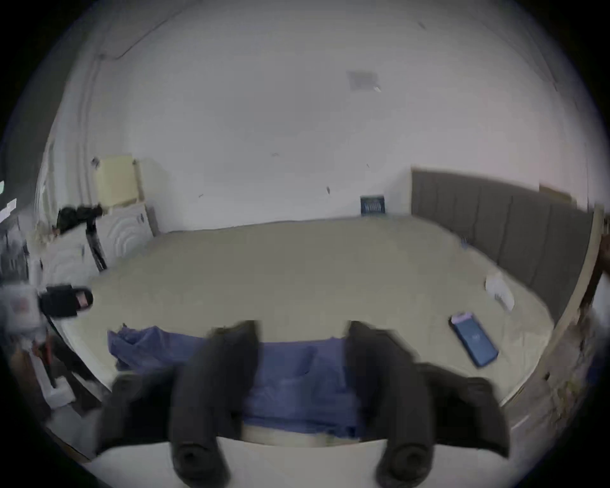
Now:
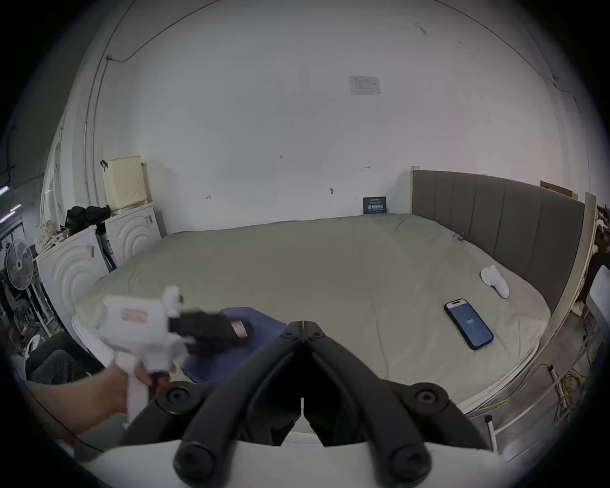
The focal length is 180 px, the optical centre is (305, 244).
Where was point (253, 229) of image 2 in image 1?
[247, 230]
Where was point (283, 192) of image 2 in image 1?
[278, 191]
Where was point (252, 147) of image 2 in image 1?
[247, 144]
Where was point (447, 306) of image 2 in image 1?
[452, 320]
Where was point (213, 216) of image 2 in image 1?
[206, 216]
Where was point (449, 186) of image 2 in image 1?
[452, 189]
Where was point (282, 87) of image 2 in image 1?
[280, 83]
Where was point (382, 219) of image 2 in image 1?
[381, 221]
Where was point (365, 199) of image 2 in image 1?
[363, 199]
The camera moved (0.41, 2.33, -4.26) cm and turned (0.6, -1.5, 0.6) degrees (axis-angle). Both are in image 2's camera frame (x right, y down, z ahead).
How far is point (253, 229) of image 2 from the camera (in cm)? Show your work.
Same point in image 1: (247, 230)
Lens distortion: small
With the camera's turn undone = (247, 230) rotated by (-0.6, 1.5, -0.6) degrees = (252, 233)
Shift in y = 233 − 229 = 4 px, too small to triangulate
Estimated depth ≈ 117.6 cm
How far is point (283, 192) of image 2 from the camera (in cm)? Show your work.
Same point in image 1: (278, 191)
Lens distortion: small
With the camera's turn undone = (278, 191) rotated by (-0.6, 1.5, -0.6) degrees = (282, 193)
Shift in x = 282 − 283 = -1 px, too small to triangulate
Estimated depth ≈ 126.5 cm
